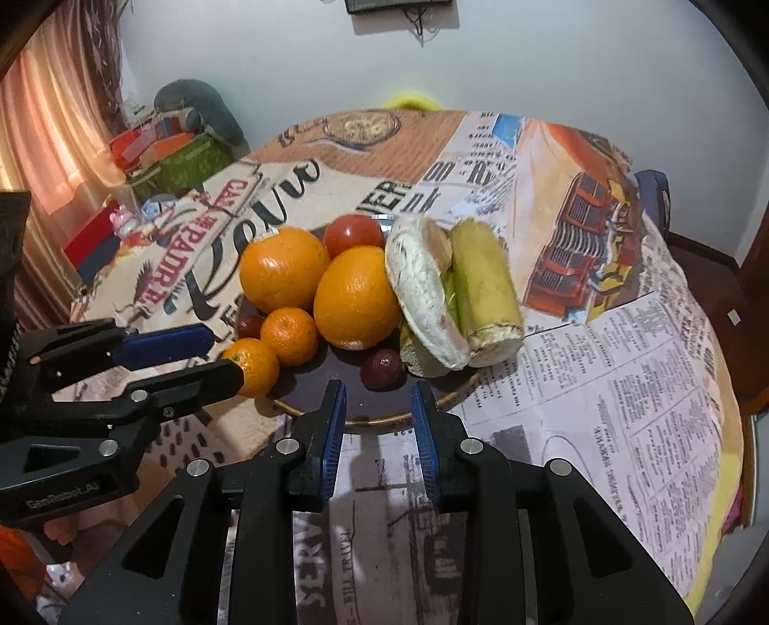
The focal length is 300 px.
[request] Guess how far the small dark red date-like fruit at (x=383, y=369) is from the lens.
[reply] The small dark red date-like fruit at (x=383, y=369) sits about 165 millimeters away.
[request] Would you say the small dark red date-like fruit at (x=383, y=369) is wider than 40 millimeters? (Y/N)
[reply] N
[request] Calculate the distance from the printed newspaper-style cloth at (x=618, y=382) to the red tomato at (x=351, y=231).
[reply] approx 221 millimeters
[request] Tell me which of the printed newspaper-style cloth at (x=618, y=382) and the red tomato at (x=351, y=231) is more distant from the lens.
[reply] The red tomato is more distant.
